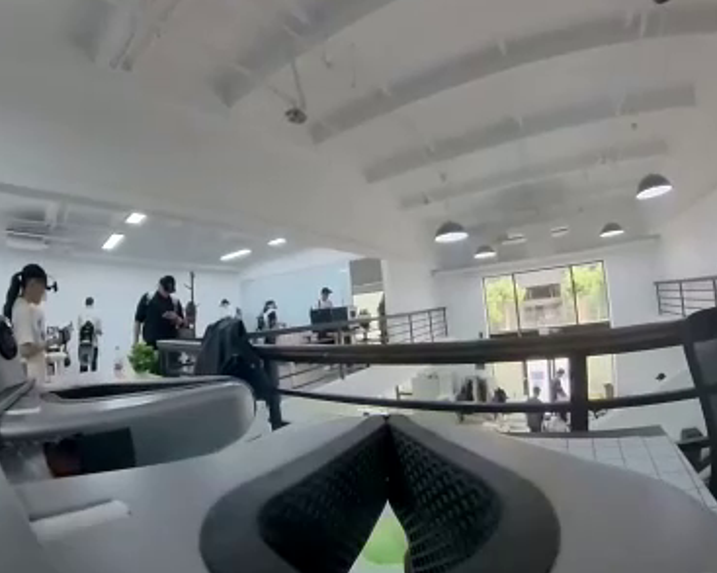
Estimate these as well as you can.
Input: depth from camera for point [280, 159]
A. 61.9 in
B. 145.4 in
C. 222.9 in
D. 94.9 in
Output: B.
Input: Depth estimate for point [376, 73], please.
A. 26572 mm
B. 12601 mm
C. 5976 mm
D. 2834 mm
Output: D.
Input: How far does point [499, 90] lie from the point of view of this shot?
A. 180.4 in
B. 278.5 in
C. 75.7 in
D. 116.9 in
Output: D.
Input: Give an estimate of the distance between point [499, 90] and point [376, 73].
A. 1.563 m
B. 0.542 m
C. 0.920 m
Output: A.
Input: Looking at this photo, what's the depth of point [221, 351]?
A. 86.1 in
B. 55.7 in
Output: B.
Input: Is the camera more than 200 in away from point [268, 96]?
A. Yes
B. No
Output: B.
